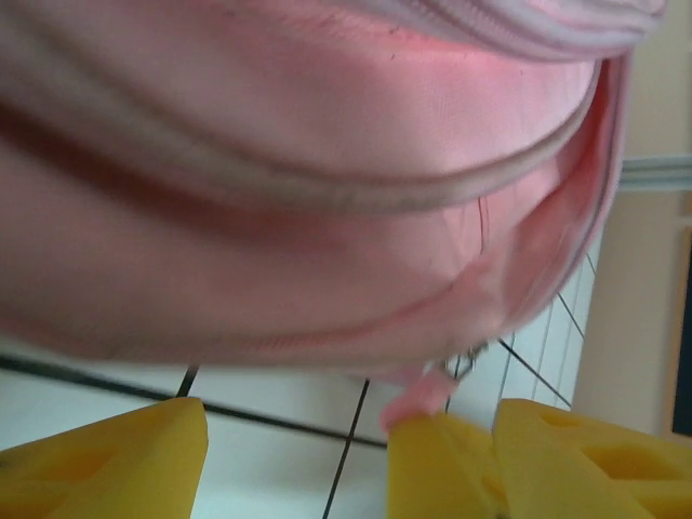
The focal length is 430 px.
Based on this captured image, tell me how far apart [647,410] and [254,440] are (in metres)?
0.640

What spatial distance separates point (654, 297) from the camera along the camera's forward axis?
64.5cm

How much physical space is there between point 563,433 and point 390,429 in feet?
0.234

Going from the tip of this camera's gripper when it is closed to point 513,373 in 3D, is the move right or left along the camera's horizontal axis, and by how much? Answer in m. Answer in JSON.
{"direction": "right", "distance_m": 0.153}

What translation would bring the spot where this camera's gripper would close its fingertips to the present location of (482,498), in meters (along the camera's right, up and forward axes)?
(0.034, -0.026, 0.015)

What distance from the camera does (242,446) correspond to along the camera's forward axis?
6.26 inches

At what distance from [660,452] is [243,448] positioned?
13.3 cm

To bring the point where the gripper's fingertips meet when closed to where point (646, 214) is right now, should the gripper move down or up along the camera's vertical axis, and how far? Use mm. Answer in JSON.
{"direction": "up", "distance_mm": 113}

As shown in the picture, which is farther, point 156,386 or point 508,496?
point 156,386

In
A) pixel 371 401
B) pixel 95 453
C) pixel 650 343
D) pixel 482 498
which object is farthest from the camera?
pixel 650 343

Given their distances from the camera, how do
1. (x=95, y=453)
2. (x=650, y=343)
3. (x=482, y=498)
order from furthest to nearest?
(x=650, y=343) → (x=482, y=498) → (x=95, y=453)

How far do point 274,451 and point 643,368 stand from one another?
2.109ft

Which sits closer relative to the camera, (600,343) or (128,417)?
(128,417)

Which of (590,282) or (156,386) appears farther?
(590,282)

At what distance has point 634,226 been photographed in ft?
2.302

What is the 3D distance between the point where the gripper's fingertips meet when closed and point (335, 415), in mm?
113

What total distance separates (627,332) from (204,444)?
2.344 feet

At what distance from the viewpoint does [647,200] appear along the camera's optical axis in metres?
0.711

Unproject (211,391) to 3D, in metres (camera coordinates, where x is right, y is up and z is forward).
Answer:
(-0.046, -0.045, 0.147)

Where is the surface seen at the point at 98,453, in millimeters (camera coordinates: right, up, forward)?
(-42, -33, 72)

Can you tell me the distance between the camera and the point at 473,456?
12.4 centimetres

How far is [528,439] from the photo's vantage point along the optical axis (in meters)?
0.078

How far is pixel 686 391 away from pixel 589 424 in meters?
0.676

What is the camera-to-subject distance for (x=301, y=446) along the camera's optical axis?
183 mm

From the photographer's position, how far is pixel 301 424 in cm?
18.2

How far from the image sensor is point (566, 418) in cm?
7.9

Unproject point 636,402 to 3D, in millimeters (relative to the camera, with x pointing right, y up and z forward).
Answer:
(414, -199, 599)
